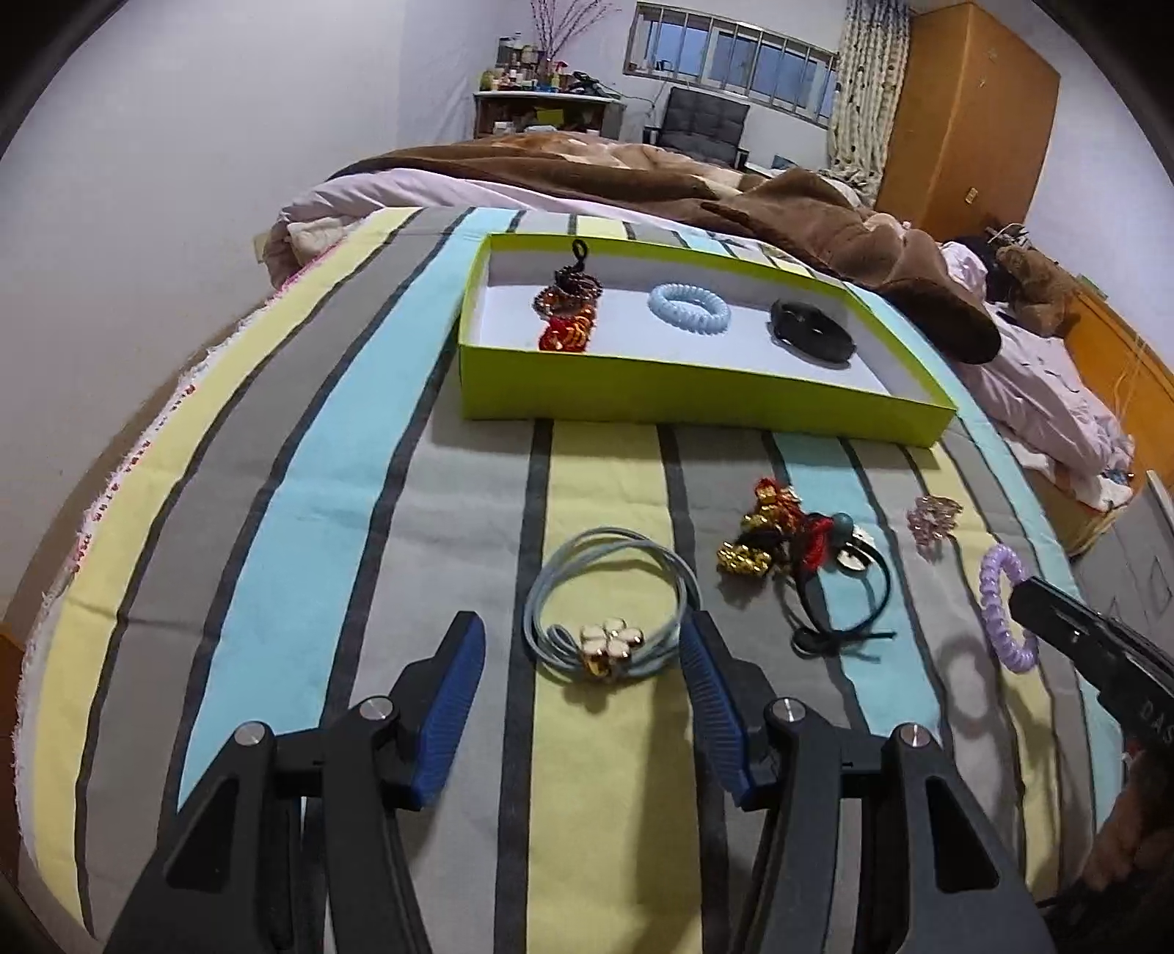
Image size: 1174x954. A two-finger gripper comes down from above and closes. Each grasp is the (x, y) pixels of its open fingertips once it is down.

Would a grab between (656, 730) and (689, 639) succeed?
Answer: No

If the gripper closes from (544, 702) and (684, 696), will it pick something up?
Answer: No

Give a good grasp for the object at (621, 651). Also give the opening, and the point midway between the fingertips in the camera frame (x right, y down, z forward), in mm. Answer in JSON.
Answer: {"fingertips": [[547, 619], [665, 682]], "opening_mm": 38, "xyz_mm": [7, 41, 122]}

